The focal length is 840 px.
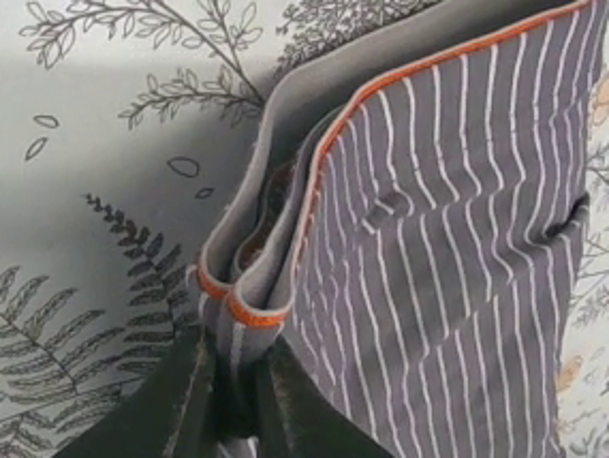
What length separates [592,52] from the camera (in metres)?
0.227

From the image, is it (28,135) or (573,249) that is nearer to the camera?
(28,135)

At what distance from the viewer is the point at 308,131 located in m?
0.179

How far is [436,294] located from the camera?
0.238 m

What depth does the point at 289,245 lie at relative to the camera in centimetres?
15.4

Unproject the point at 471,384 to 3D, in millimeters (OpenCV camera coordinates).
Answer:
(52, 49, 266)

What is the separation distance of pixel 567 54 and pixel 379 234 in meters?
0.066

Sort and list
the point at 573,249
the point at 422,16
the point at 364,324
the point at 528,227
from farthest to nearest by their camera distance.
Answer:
the point at 573,249, the point at 528,227, the point at 364,324, the point at 422,16

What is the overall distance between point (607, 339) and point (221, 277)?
0.856 ft

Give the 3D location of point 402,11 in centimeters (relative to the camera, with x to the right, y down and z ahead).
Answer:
(2.2, -5.0, 19.5)

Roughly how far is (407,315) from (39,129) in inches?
4.77

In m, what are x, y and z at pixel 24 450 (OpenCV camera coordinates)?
(-0.063, 0.049, 0.182)

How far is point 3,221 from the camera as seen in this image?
0.153m

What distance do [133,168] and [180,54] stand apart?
0.96 inches

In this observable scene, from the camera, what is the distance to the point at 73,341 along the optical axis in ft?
0.579

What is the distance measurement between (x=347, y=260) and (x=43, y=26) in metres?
0.095

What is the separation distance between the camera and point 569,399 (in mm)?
366

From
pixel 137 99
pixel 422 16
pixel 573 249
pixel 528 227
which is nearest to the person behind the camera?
pixel 137 99

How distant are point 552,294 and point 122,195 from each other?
0.525 ft

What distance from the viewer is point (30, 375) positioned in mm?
173

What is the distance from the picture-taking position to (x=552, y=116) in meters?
0.228
